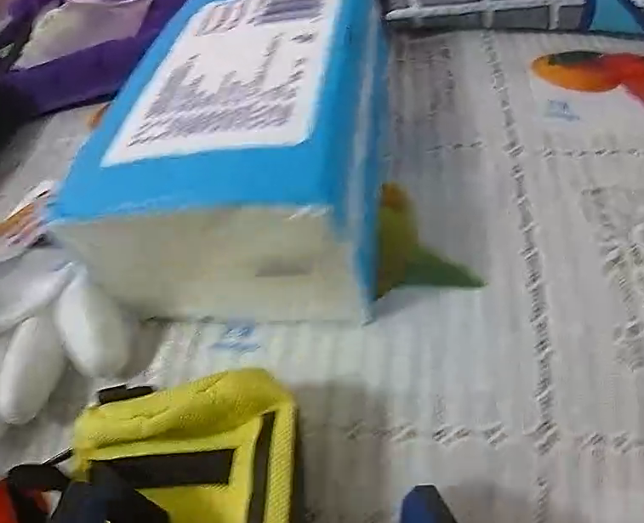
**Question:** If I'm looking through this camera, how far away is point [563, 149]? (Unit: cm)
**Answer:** 19.8 cm

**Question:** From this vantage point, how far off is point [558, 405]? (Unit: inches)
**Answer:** 5.4 in

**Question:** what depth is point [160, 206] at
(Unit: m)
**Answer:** 0.132 m

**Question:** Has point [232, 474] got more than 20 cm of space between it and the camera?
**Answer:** No

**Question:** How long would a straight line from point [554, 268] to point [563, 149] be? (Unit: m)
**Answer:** 0.063 m

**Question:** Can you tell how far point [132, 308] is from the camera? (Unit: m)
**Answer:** 0.174 m

